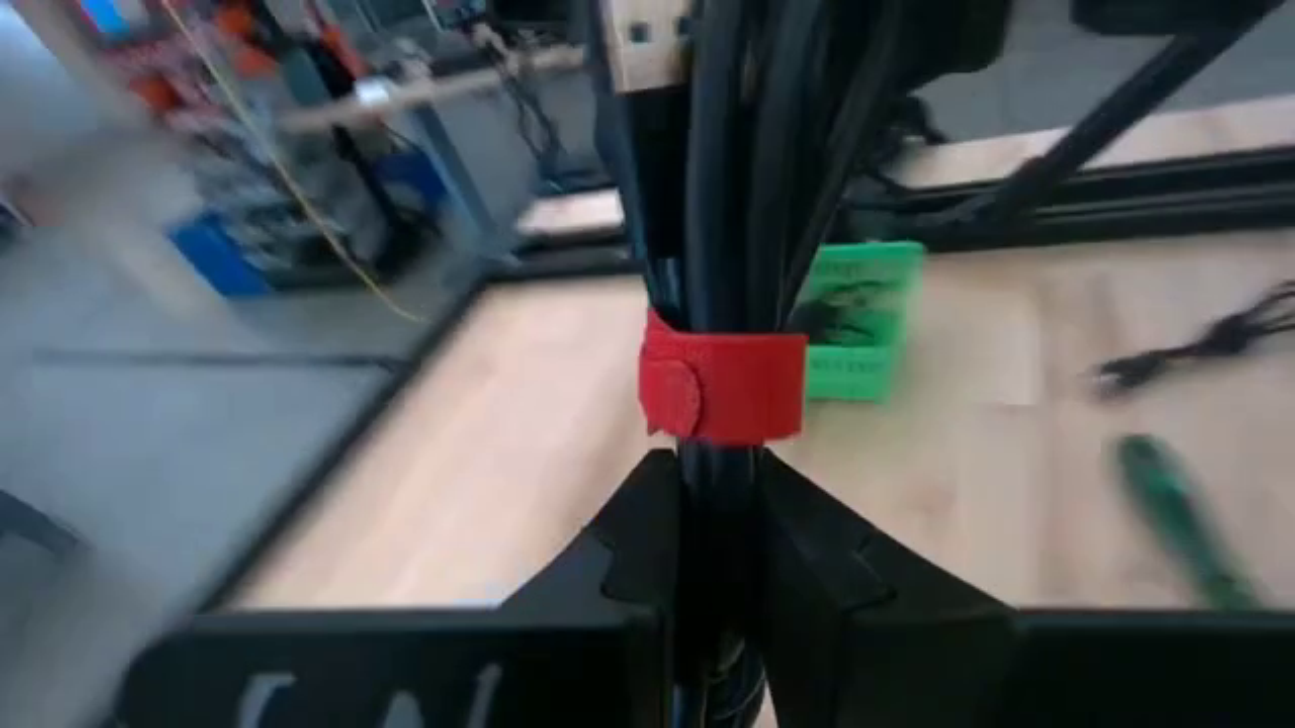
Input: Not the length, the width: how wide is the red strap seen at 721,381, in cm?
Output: 1.3 cm.
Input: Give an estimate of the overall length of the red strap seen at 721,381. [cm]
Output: 2.1 cm.
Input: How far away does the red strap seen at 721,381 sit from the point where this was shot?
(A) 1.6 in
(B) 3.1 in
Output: (B)
